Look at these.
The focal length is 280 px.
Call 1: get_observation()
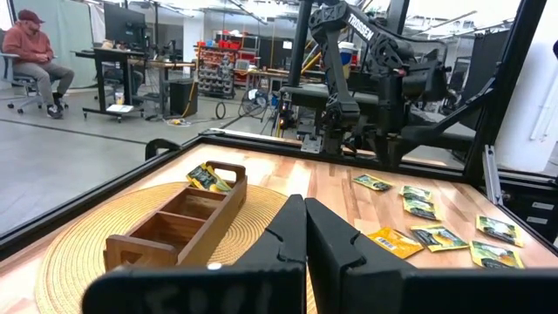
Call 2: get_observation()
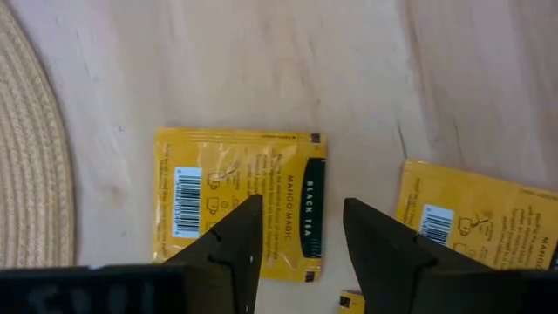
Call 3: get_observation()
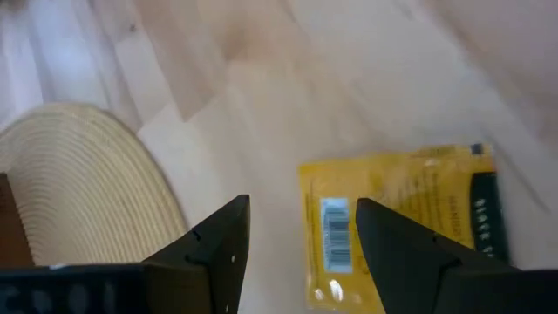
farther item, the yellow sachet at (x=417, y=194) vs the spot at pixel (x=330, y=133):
the spot at pixel (x=330, y=133)
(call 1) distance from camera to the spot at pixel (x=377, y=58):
59 centimeters
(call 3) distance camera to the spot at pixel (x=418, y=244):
7 centimeters
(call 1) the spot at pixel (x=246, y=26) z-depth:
446 centimeters
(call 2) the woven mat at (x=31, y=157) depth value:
13 centimeters
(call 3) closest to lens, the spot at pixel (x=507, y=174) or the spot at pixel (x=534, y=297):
the spot at pixel (x=534, y=297)
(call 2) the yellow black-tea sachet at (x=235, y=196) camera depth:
12 centimeters
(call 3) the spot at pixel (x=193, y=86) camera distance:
17 centimeters
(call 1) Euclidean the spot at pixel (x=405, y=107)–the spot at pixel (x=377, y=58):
12 centimeters
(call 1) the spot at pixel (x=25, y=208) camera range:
175 centimeters
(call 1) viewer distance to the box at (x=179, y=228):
36 centimeters
